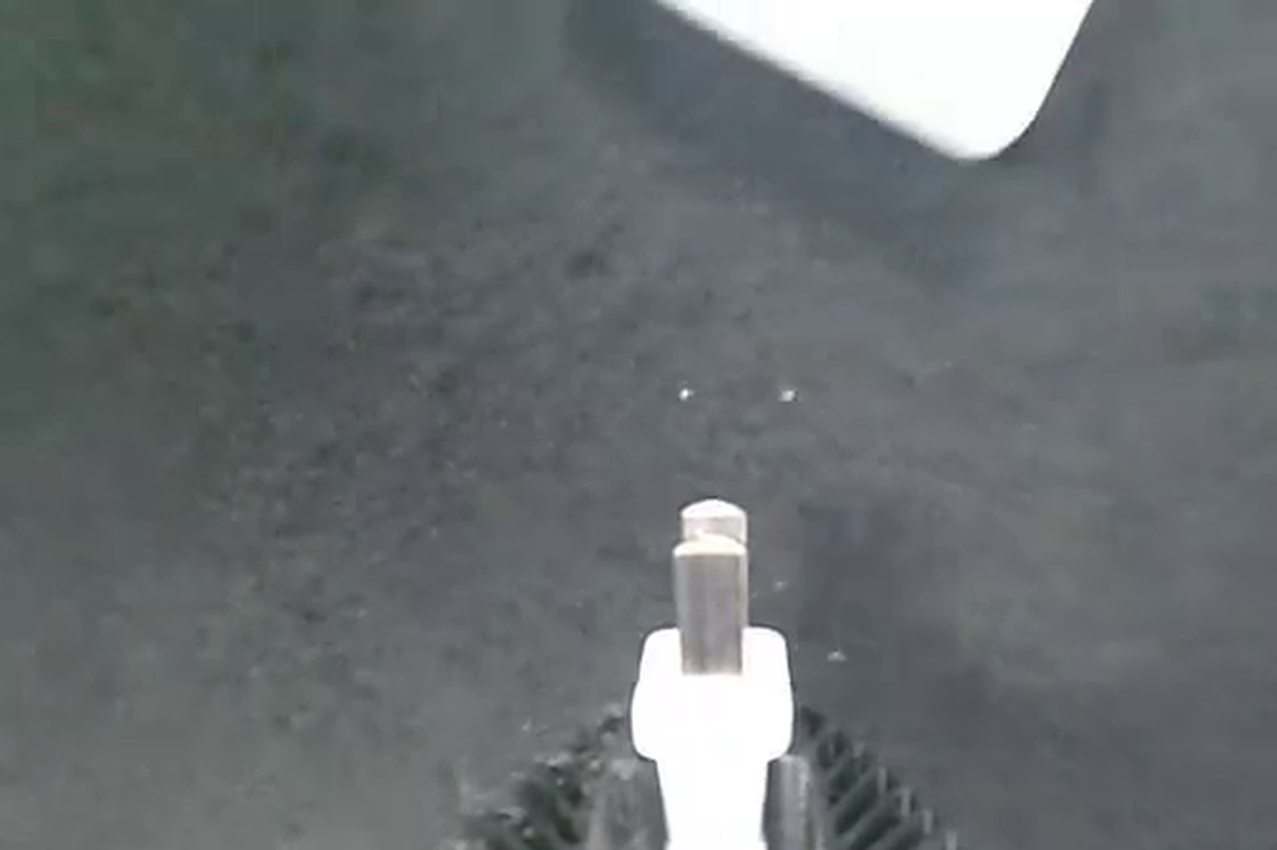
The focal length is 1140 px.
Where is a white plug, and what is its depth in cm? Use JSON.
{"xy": [711, 708], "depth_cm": 11.8}
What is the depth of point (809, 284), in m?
0.130
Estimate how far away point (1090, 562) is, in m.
0.143
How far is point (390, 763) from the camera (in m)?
0.146
